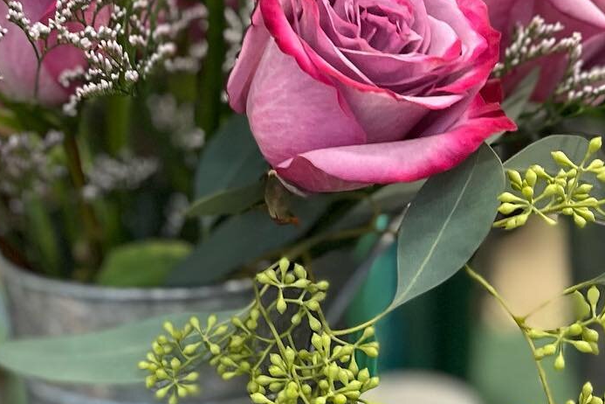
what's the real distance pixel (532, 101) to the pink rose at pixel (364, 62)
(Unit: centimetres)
8.4
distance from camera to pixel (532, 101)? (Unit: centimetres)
44.9
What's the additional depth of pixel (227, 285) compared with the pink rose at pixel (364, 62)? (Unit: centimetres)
7.4
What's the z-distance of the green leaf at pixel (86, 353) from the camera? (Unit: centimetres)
44.4
